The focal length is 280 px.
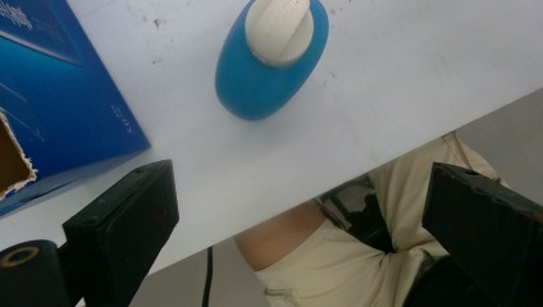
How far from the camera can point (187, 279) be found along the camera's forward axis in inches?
41.27

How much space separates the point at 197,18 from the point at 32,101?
0.187 metres

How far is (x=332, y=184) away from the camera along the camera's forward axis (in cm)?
34.8

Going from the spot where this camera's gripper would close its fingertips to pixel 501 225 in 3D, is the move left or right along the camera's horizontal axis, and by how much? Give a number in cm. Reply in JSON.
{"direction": "right", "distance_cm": 4.7}

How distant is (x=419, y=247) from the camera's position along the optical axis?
18.05 inches

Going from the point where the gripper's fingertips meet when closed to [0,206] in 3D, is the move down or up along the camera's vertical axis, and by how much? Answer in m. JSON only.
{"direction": "down", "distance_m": 0.028}

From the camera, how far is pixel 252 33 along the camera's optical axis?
0.136 meters

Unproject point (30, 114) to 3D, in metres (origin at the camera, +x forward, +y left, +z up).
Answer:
(0.181, 0.158, 0.026)

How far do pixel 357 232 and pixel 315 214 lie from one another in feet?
0.656

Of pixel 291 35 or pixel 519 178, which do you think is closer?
pixel 291 35

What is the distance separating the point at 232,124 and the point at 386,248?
429 mm

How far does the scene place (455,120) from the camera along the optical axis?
1.136 ft

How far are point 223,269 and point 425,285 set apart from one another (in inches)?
30.63

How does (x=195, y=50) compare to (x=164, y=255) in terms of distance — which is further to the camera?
(x=164, y=255)

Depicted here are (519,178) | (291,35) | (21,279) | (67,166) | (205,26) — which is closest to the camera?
(21,279)

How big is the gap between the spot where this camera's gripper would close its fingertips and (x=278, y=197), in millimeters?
237

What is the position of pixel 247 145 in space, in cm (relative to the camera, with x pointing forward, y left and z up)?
(33.4, 2.9, 1.1)

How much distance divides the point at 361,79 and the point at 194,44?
0.200 metres

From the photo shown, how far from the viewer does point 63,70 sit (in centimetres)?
23.6

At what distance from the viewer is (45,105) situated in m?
0.198

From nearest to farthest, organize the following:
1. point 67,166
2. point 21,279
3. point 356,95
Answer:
point 21,279 < point 67,166 < point 356,95

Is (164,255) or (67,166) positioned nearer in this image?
(67,166)

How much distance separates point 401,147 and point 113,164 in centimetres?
33.1

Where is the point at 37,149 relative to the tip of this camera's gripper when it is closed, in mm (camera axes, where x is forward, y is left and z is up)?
(60, 157, 11)

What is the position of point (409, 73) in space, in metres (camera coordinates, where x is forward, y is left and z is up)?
(0.336, -0.167, 0.098)

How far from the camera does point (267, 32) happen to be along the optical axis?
134 millimetres

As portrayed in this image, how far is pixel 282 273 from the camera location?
40.4 cm
